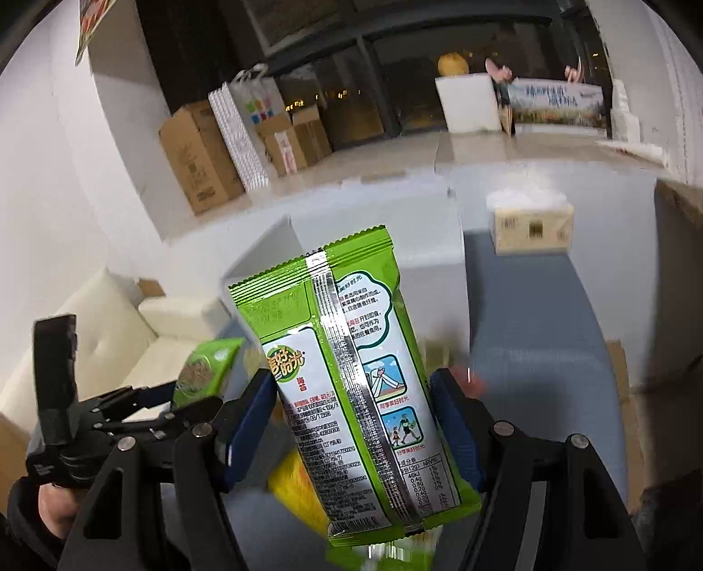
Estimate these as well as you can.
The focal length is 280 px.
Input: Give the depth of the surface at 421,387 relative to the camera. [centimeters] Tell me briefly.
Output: 10.0 cm or so.
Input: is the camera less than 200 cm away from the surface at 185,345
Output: yes
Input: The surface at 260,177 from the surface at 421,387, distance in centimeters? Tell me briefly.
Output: About 91.8 cm, straight-line.
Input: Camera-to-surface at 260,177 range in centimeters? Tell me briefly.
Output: 85.5 cm from the camera.
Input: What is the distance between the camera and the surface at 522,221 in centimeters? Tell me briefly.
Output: 34.5 cm or so.
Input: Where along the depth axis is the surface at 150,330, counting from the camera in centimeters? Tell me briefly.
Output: Its depth is about 109.2 cm.
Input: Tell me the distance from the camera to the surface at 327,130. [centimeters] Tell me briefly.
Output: It's roughly 98.1 cm from the lens.
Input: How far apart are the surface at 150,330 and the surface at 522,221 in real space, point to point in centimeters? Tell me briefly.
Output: 146.6 cm or so.
